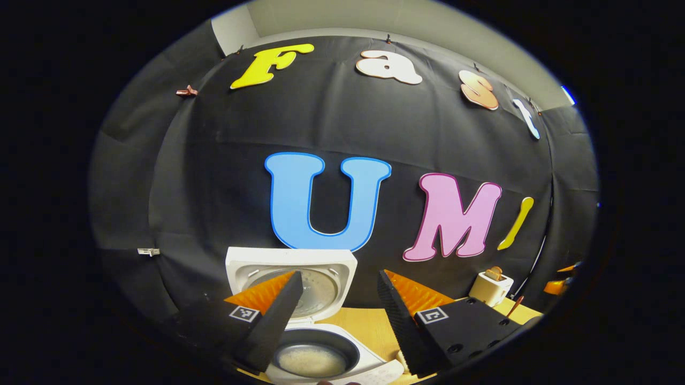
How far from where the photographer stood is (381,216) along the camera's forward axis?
17.91 inches

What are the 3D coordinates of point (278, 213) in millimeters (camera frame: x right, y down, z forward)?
(-179, 57, 455)

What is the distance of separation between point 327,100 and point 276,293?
0.52m

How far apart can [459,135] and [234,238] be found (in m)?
0.83

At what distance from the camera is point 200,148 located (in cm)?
43.8

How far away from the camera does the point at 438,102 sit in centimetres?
42.4

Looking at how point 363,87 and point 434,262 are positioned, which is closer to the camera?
point 363,87

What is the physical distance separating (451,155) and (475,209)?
0.731 feet

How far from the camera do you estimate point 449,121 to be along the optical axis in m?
0.43

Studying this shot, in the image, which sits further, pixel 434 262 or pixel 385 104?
pixel 434 262

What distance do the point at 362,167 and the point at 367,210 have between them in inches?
5.19

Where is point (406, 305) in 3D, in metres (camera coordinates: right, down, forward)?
(0.041, 0.078, 0.081)

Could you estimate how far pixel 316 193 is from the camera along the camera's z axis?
1.482 ft

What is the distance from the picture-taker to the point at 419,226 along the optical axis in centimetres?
45.5

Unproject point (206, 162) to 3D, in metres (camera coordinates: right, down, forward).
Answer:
(-0.464, -0.129, 0.444)

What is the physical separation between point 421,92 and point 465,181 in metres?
0.36

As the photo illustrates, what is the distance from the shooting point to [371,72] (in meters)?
0.42

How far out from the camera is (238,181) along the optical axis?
1.476 feet

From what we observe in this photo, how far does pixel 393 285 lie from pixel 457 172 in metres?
0.48

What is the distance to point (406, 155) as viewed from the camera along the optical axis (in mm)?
439
